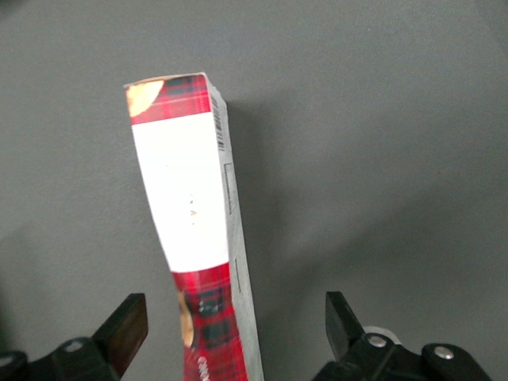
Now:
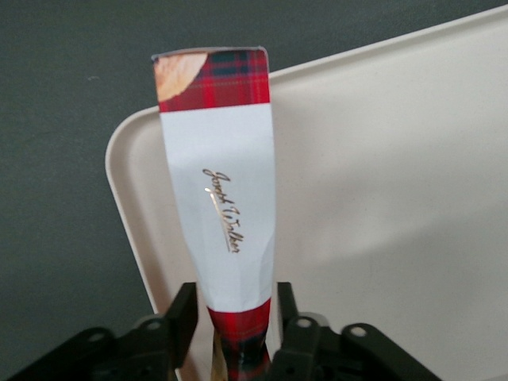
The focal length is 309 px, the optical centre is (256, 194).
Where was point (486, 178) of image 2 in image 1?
out of view
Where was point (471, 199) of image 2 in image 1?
out of view
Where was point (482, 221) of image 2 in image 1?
out of view
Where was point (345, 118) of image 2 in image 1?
out of view
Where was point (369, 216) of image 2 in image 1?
out of view
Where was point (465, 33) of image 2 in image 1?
out of view
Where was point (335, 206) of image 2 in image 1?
out of view
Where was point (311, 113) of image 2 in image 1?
out of view
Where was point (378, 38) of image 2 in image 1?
out of view
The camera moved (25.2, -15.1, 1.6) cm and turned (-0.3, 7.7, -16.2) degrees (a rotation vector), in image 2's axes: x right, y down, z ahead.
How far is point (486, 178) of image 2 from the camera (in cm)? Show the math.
Same point in image 1: out of view, so can't triangulate
Depth by eye ≈ 20.6 cm
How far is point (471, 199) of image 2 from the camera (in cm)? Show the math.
Same point in image 1: out of view, so can't triangulate
Depth by eye ≈ 20.8 cm
